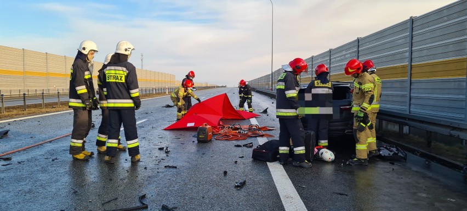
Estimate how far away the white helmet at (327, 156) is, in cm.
569.5
